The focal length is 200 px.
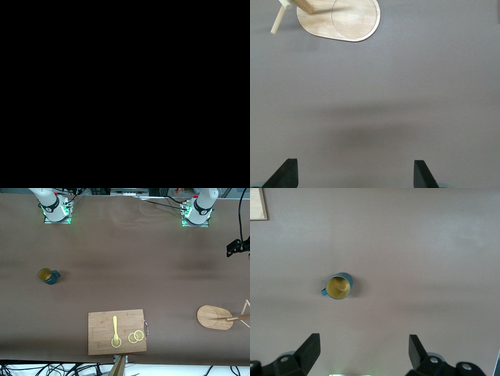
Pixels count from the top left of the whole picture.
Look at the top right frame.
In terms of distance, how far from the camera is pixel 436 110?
557mm

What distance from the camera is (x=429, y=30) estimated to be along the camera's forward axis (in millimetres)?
521

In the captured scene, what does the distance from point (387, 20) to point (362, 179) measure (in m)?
0.46

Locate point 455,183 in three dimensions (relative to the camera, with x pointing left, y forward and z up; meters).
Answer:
(-0.241, 0.595, -0.266)

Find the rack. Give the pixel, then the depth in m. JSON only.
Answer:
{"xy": [342, 12], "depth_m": 0.504}

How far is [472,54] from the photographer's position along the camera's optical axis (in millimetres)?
533

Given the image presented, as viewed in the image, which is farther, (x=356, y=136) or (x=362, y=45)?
(x=356, y=136)

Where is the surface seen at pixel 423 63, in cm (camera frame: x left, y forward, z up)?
(-13.0, 53.6, 8.3)

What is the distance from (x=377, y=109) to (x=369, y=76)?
0.10 meters

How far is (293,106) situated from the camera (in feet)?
1.80

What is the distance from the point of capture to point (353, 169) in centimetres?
58.3

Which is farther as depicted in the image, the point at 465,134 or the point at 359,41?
the point at 465,134

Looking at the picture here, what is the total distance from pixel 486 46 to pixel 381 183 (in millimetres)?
487

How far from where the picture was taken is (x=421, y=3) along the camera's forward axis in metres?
0.51

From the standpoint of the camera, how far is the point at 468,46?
0.53 m

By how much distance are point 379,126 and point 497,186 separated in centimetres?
39.6

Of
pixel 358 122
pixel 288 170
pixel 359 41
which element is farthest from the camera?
pixel 358 122

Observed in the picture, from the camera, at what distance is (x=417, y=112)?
558mm
